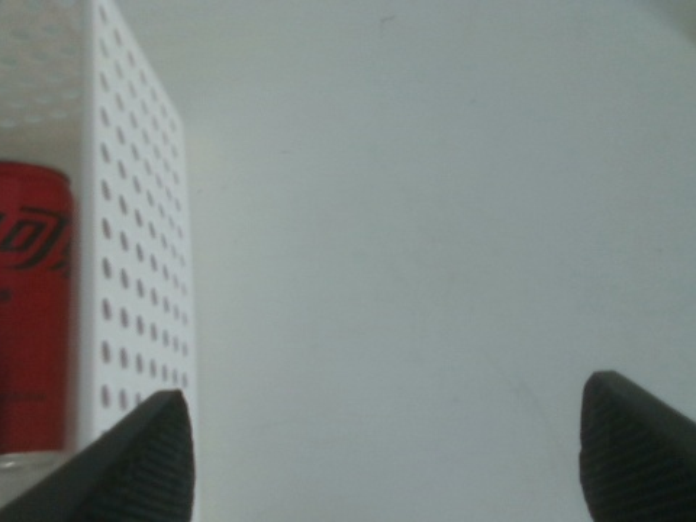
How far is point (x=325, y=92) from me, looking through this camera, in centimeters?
39.3 cm from the camera.
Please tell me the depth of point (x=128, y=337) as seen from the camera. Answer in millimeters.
About 248 mm from the camera.
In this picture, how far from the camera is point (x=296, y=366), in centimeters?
The camera is 34.6 cm from point (x=296, y=366).
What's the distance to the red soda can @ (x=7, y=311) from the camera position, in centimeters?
Maybe 30.2 cm.
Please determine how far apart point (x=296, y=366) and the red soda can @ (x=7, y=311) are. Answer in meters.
Approximately 0.137 m.
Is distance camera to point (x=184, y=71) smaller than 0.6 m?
Yes
